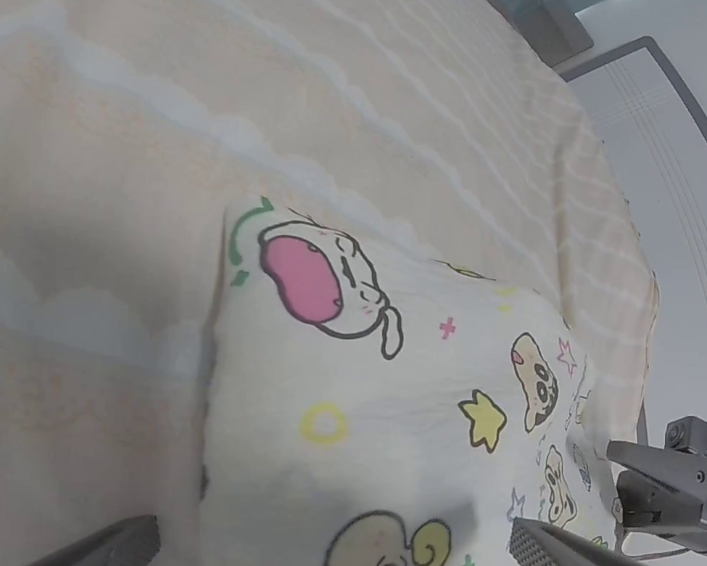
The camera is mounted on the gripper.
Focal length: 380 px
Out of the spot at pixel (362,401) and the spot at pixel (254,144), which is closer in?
The spot at pixel (362,401)
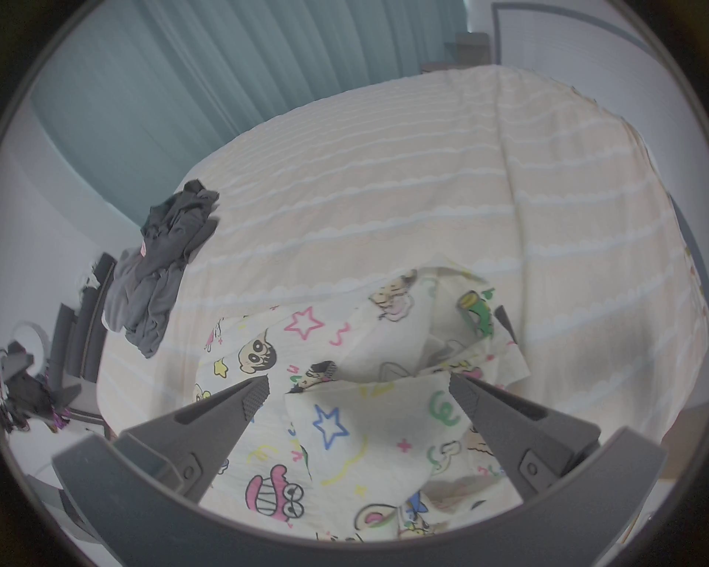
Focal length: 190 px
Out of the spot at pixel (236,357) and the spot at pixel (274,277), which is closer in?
The spot at pixel (236,357)
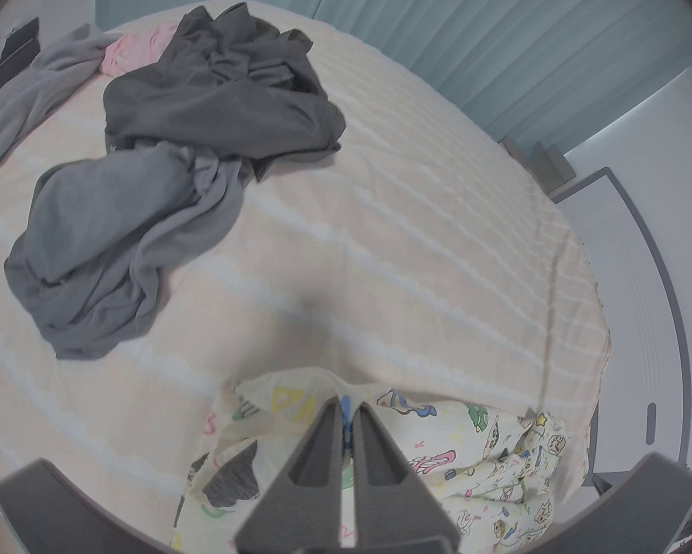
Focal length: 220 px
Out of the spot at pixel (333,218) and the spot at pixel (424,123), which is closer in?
The spot at pixel (333,218)
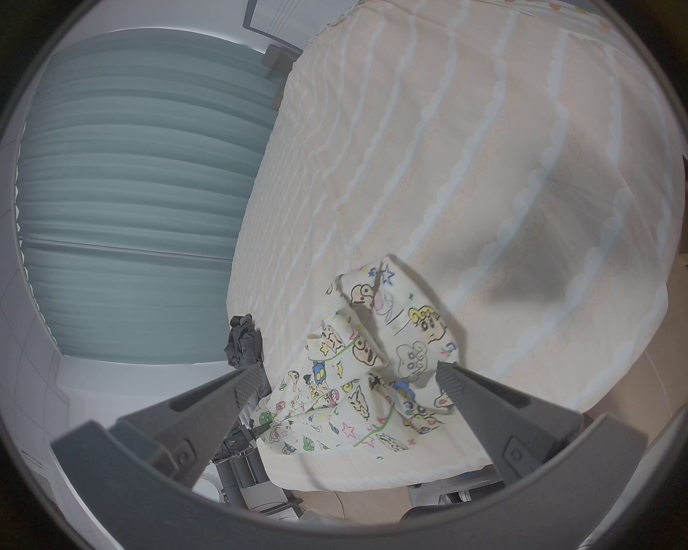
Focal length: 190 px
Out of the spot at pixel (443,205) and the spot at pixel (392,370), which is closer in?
The spot at pixel (443,205)
